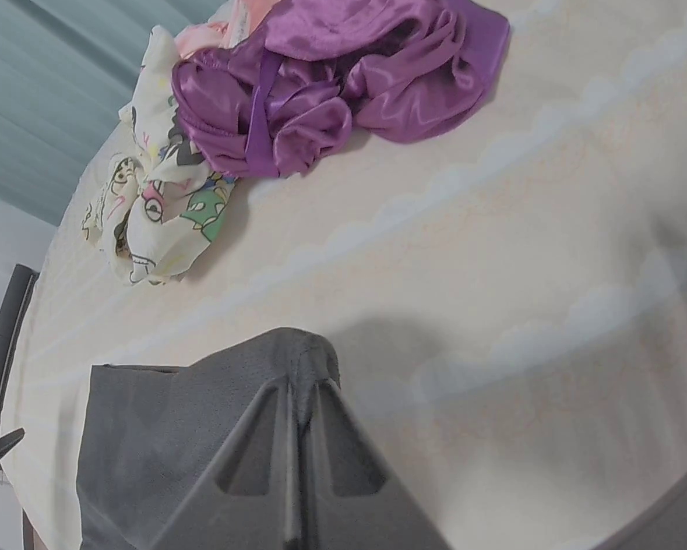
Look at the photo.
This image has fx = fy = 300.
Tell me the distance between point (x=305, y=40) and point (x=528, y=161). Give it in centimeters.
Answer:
around 14.0 centimeters
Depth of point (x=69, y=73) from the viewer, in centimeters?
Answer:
around 91.7 centimeters
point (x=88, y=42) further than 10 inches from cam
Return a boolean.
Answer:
true
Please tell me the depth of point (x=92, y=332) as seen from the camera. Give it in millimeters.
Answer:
around 315 millimeters
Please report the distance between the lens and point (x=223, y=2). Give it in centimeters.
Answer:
around 90.1 centimeters
